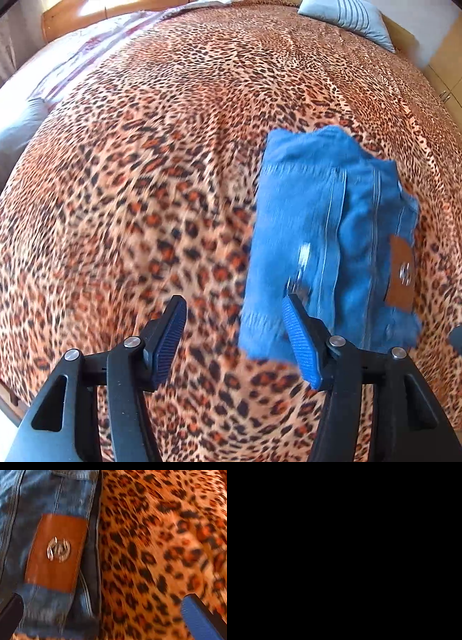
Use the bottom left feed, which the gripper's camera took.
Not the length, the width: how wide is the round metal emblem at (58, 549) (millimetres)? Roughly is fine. Probably around 24 mm.
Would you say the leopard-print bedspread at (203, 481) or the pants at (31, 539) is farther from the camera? It's the leopard-print bedspread.
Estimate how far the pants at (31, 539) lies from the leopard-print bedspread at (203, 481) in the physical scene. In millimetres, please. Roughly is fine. It comes to 227 mm.
